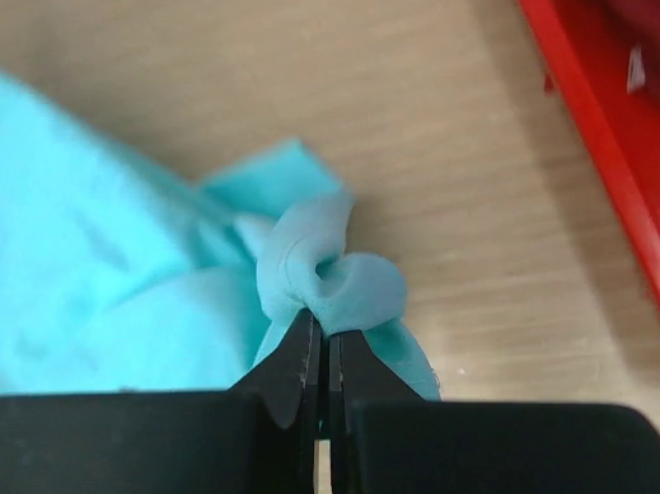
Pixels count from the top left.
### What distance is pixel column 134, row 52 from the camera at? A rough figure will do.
49 centimeters

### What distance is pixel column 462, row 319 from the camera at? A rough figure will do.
35 centimeters

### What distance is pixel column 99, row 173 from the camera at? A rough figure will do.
31 centimeters

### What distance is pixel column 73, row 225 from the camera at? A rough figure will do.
31 centimeters

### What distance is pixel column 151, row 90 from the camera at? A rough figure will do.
47 centimeters

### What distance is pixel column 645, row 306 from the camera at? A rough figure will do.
31 centimeters

